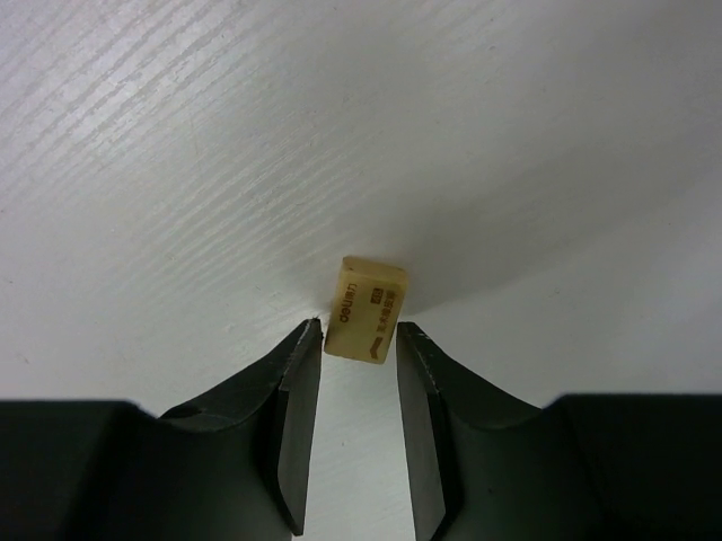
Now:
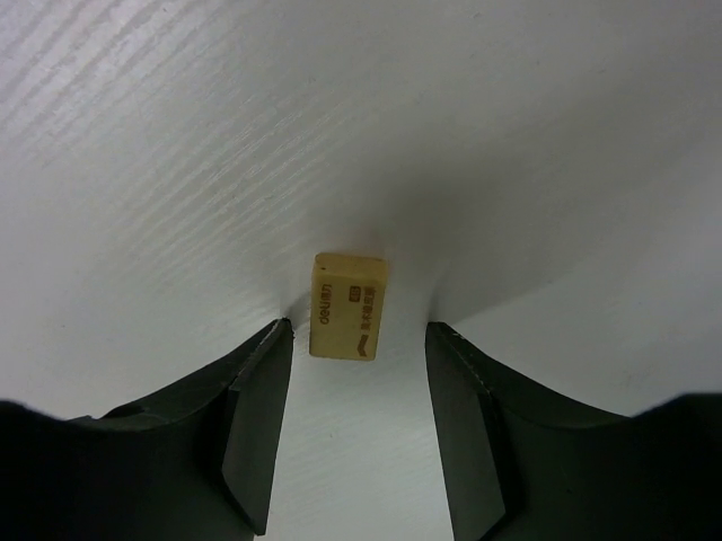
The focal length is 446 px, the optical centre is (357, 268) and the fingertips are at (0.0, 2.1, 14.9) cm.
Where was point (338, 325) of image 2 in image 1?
[356, 325]
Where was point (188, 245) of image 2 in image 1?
[223, 246]
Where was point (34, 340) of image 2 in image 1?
[68, 336]
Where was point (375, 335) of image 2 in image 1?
[388, 338]
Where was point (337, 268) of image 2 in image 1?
[364, 270]
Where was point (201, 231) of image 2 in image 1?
[236, 233]
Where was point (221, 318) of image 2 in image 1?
[247, 318]
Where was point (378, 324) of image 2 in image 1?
[393, 328]
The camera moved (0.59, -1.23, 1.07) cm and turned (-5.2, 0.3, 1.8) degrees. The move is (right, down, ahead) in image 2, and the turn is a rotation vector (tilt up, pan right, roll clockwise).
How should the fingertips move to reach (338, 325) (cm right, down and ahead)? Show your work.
Same point in image 1: (356, 325)
Lens distortion: small
Corrected for the turn = (356, 325) rotated by (5.2, -0.3, -1.8) degrees = (355, 284)
Shift in y = 284 - 325 = -41 px
Pixels from centre = 284 - 268 = 16 px
Depth = (focal length * move down - pixels from centre * move ahead) / shift = (446 * (-1.23) - 16 * 1.07) / (-41) = (-548.58 - 17.12) / (-41) = -565.7 / (-41) = 13.8 cm
Right of the camera = (x - centre x) * depth / focal length = (338 - 357) * 13.8 / 446 = -0.6 cm
Down from the camera = (y - centre y) * depth / focal length = (325 - 268) * 13.8 / 446 = 1.8 cm
Offset = (right, down, depth) - fingertips = (-0.6, 1.8, 13.8) - (0.0, 2.1, 14.9) = (-0.6, -0.3, -1.1) cm
Would the fingertips close on that exact spot? maybe
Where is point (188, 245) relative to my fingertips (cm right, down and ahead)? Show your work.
Same point in image 1: (223, 246)
Lens distortion: small
Corrected for the turn = (223, 246) rotated by (5.2, -0.3, -1.8) degrees = (218, 209)
Shift in y = 209 - 245 = -36 px
Pixels from centre = 209 - 268 = -59 px
Depth = (focal length * move down - pixels from centre * move ahead) / shift = (446 * (-1.23) - (-59) * 1.07) / (-36) = (-548.58 - (-63.13)) / (-36) = -485.45 / (-36) = 13.5 cm
Right of the camera = (x - centre x) * depth / focal length = (188 - 357) * 13.5 / 446 = -5.1 cm
Down from the camera = (y - centre y) * depth / focal length = (245 - 268) * 13.5 / 446 = -0.7 cm
Offset = (right, down, depth) - fingertips = (-5.1, -0.7, 13.5) - (0.0, 2.1, 14.9) = (-5.1, -2.8, -1.4) cm
Would the fingertips close on that exact spot? no
